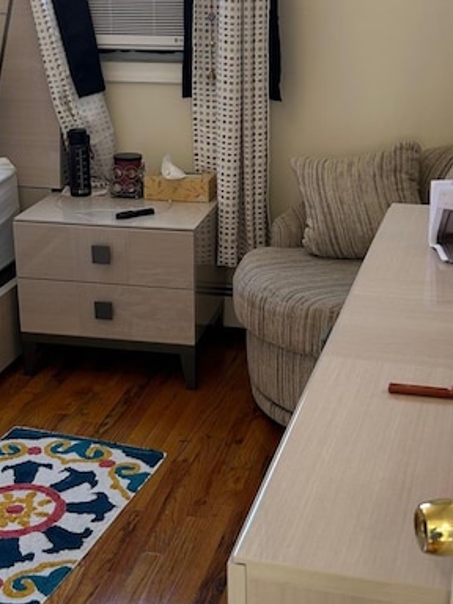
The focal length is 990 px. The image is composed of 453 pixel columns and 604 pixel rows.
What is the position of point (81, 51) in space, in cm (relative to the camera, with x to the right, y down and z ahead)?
(-50, -85, 334)

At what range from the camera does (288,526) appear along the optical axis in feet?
3.88

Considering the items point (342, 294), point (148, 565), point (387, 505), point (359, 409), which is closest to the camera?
point (387, 505)

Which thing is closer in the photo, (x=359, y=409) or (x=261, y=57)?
(x=359, y=409)

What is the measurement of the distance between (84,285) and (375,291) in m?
1.40

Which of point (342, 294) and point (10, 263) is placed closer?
point (342, 294)

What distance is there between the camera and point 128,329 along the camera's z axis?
318 cm

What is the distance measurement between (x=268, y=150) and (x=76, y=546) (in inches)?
61.2

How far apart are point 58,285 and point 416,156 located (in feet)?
3.95

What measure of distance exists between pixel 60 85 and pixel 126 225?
0.62 metres

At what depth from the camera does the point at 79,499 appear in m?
2.58

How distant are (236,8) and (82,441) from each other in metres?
1.44

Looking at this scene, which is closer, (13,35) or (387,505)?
(387,505)

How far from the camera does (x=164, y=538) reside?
2425mm

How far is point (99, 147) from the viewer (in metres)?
3.47

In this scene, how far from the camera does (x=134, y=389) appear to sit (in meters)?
3.24

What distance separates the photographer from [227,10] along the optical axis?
10.3 feet

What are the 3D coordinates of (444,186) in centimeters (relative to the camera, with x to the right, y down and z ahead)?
(48, -26, 221)

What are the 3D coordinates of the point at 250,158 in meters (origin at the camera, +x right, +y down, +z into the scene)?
(0.08, -0.48, 3.32)

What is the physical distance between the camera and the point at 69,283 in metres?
3.18

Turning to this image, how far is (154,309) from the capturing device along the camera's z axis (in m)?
3.14

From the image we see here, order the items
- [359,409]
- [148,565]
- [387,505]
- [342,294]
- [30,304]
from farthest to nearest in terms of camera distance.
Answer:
[30,304] > [342,294] > [148,565] > [359,409] > [387,505]

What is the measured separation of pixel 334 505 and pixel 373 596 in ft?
0.51
